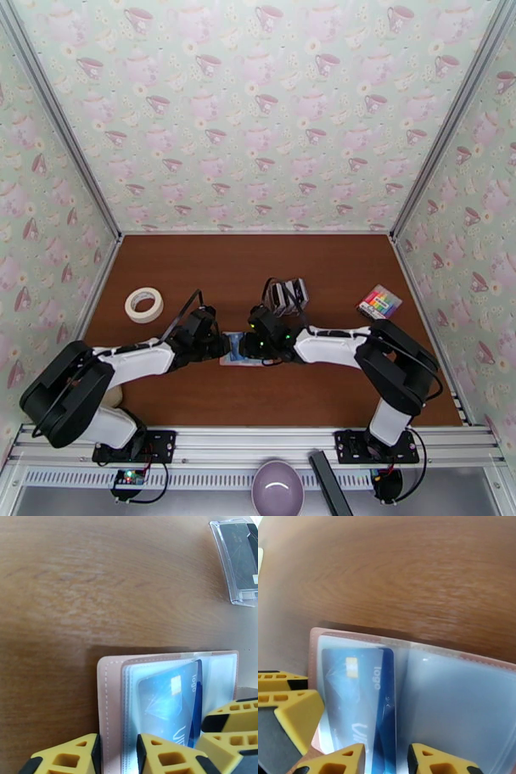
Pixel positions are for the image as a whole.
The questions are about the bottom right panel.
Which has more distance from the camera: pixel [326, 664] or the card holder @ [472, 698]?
My answer is pixel [326, 664].
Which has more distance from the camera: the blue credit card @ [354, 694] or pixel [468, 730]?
My answer is the blue credit card @ [354, 694].
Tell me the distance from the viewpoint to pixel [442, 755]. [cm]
Depth: 6.8 centimeters.
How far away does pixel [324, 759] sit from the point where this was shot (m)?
Around 0.064 meters.
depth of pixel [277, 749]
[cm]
7.2 centimeters from the camera.
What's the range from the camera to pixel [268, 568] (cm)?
Maybe 19.8 centimeters.
